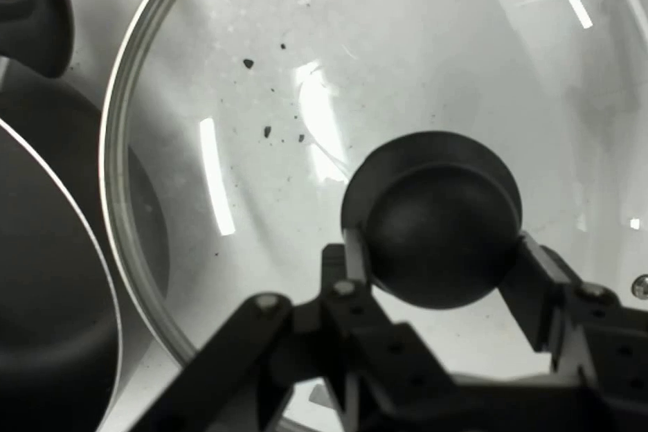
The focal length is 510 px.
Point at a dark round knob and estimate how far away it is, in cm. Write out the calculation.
Position in the image: (432, 196)
Edges: (392, 141), (482, 295)
Size in the image = √((482 - 392)² + (295 - 141)²) = 178 px
True size ≈ 5.9 cm
Depth = focal length × true size / size in the image = 510 × 5.9 / 178 = 16.9 cm
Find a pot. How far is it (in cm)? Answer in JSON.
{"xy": [20, 345], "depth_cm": 35.7}
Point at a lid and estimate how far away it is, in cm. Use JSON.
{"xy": [577, 57], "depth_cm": 29.5}
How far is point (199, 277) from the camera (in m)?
0.344
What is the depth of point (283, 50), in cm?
29.6
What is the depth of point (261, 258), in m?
0.339
